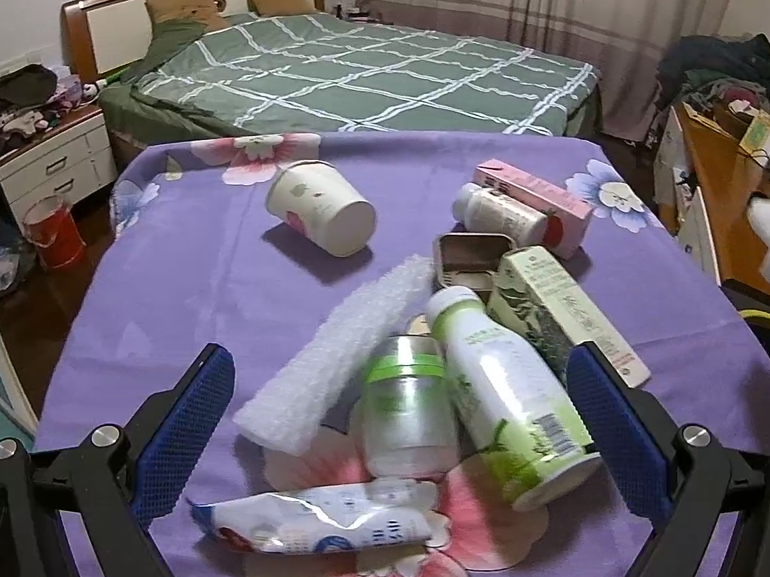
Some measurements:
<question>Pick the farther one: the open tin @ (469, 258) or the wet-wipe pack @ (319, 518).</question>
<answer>the open tin</answer>
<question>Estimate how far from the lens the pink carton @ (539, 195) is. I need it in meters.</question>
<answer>roughly 0.363 m</answer>
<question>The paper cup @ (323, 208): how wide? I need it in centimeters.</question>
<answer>roughly 6.1 cm</answer>
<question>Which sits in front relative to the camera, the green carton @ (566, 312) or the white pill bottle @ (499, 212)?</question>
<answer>the green carton</answer>
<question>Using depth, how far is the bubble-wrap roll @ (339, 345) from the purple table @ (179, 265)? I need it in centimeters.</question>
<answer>roughly 20.8 cm</answer>
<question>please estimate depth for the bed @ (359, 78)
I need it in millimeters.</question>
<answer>roughly 1424 mm</answer>
